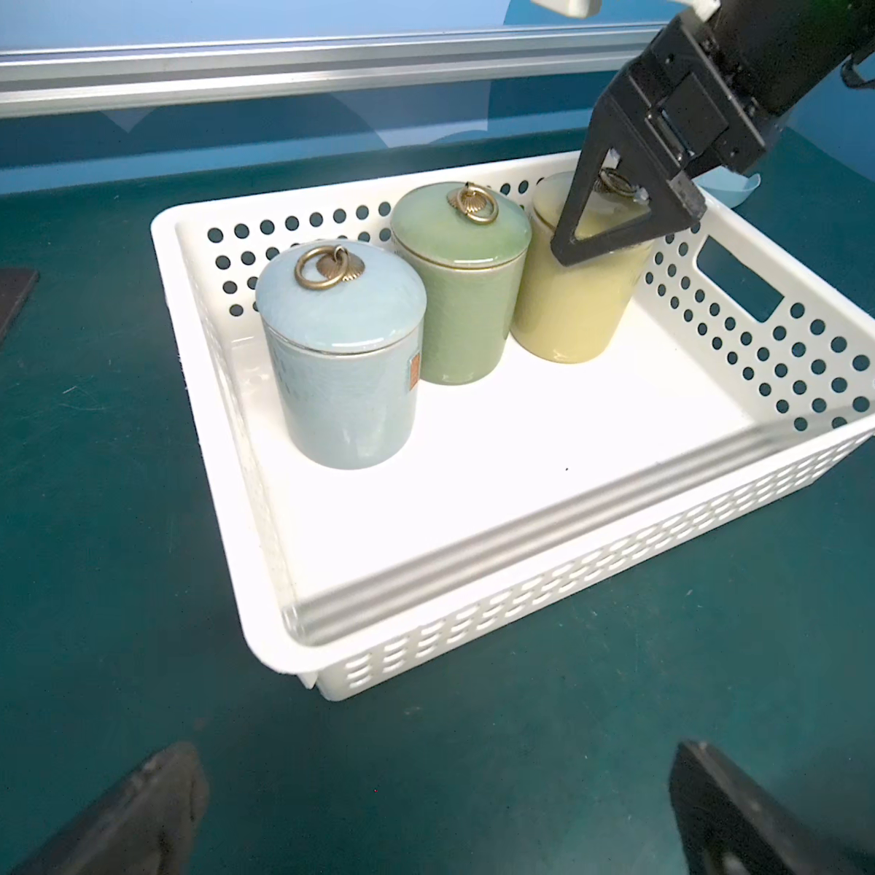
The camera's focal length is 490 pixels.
1. Which vertical way does the arm shift, in its camera's picture, to aim straight at the pale blue tea canister seen at [343, 302]?
up
2. How far ahead of your fingertips is the white perforated basket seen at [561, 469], counting only the way the gripper faces? Round it.
approx. 19 centimeters
3. Before grasping the green canister seen at [459, 229], what lateral and vertical alignment move is needed? Round it.
1 centimeter right / 8 centimeters up
4. Teleop check — nudging the hand 10 centimeters forward, would it still be short of the green canister seen at [459, 229]? Reply YES or NO.
YES
